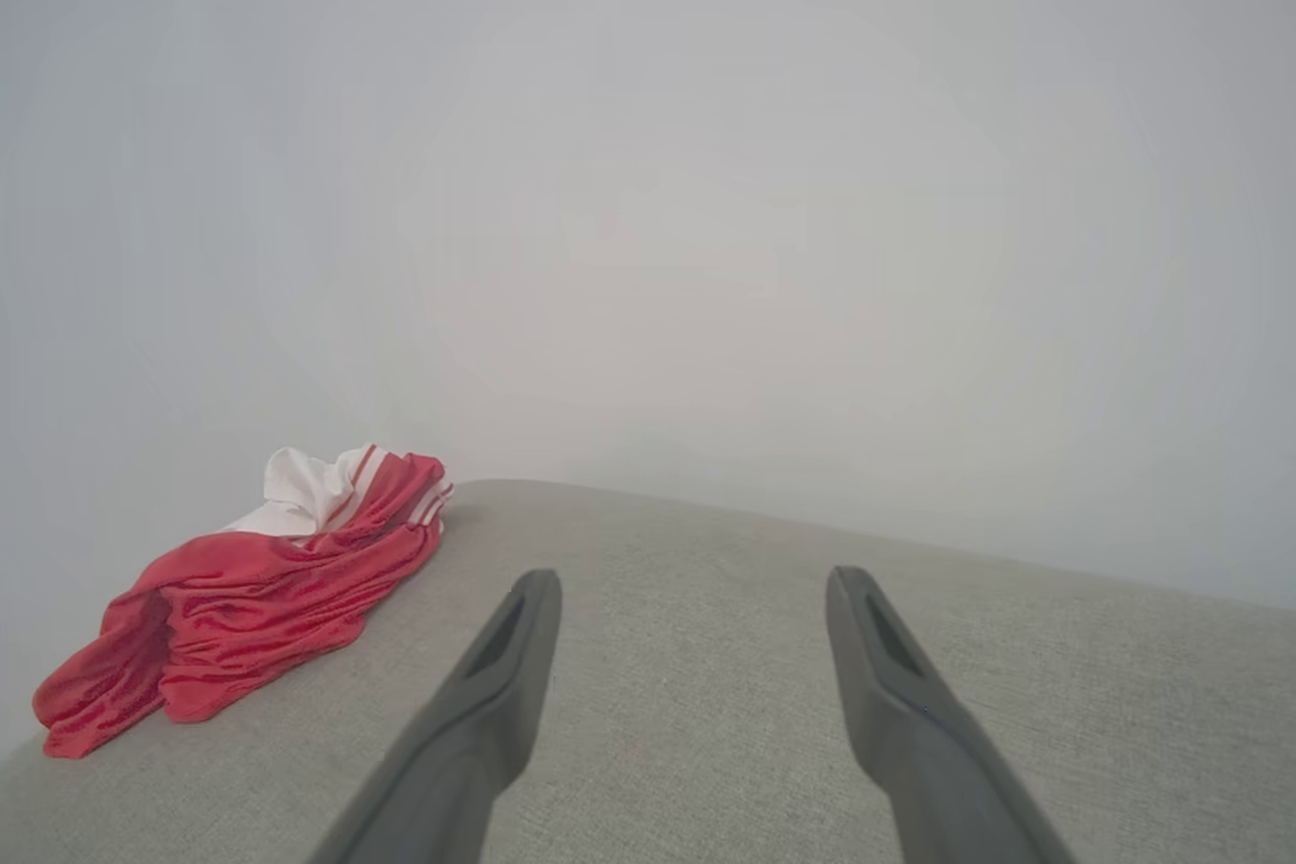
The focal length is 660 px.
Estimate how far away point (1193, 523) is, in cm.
47.2
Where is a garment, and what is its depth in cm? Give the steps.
Position in the image: (254, 599)
Opposite edges: (186, 543), (294, 665)
Size in pixels = √((294 − 186)² + (665 − 543)²) = 163 px
True size ≈ 10.3 cm
Depth = focal length × true size / size in pixels = 660 × 10.3 / 163 = 41.7 cm
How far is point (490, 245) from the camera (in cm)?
71.2
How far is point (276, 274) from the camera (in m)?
0.93
